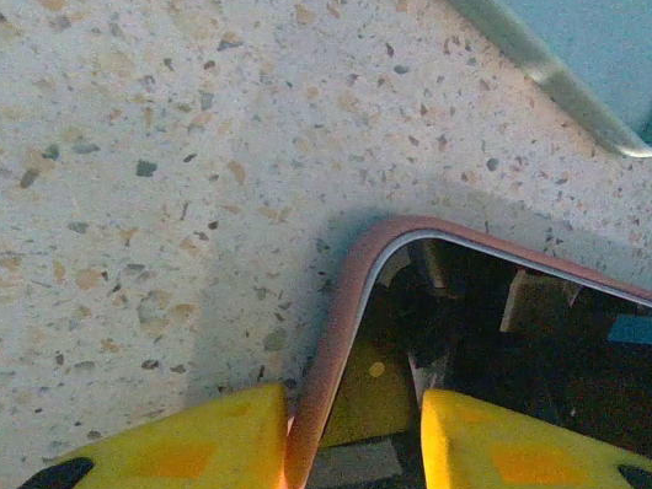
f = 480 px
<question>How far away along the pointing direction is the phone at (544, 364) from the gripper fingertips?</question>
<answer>Around 2.1 cm</answer>
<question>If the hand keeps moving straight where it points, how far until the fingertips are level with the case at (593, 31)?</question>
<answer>Around 6.0 cm</answer>
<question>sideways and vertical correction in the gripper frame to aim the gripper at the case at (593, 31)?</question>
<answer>5.8 cm to the right, 6.5 cm up</answer>
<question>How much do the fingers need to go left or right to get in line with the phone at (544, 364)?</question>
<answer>4.6 cm to the right</answer>
